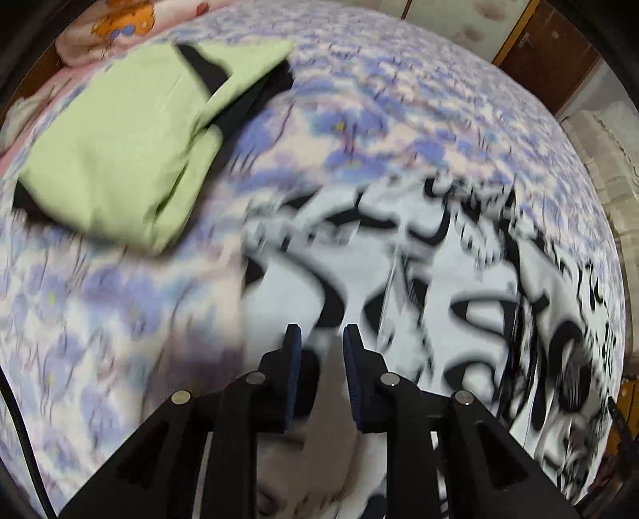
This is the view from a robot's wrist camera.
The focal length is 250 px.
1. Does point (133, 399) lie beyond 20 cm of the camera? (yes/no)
No.
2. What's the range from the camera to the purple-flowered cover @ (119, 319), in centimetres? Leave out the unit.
13.2
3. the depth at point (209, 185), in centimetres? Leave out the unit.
17.9
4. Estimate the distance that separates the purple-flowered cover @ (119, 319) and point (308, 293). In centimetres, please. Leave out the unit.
14.1
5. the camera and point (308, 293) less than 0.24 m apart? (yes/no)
Yes.
